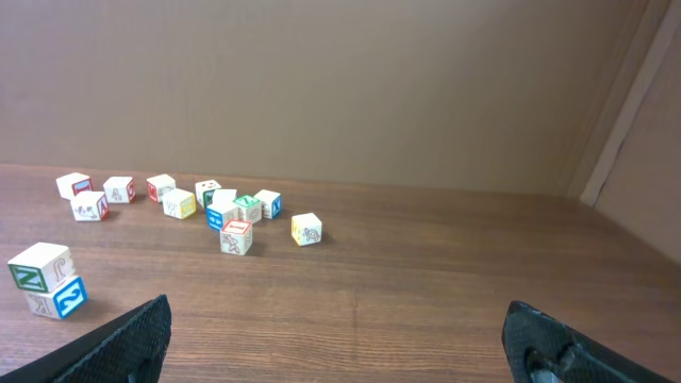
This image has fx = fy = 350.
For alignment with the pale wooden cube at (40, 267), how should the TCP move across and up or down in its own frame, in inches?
left 9.6, down 4.1

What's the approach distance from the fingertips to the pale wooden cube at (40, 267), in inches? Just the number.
6.1

